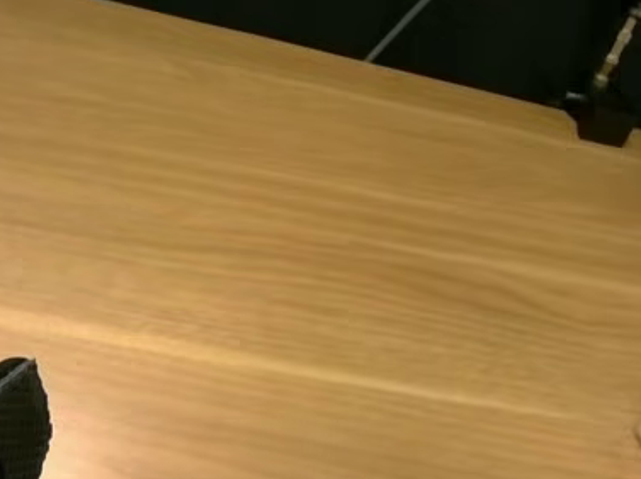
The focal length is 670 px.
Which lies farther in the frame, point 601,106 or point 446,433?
point 601,106

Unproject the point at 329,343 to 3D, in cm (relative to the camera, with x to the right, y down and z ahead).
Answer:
(0.5, 5.5, 36.1)

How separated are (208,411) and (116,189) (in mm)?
162

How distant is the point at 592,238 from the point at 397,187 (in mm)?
151

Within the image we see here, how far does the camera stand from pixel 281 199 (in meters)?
0.438

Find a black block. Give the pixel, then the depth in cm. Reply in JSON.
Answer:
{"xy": [602, 116], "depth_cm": 58.0}

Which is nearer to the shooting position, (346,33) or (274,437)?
(274,437)

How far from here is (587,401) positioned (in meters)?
0.370

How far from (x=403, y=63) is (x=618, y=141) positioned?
0.223m

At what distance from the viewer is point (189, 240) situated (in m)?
0.394

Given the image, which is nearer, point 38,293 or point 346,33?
point 38,293

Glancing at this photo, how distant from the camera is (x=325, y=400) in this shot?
335 millimetres

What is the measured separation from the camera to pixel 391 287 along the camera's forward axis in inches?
15.80

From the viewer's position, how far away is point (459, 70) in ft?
2.202

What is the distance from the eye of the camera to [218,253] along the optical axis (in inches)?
15.38

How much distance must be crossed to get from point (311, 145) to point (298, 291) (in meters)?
0.148

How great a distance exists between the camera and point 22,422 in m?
0.080

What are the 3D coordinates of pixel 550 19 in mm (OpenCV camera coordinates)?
(229, -219, 635)
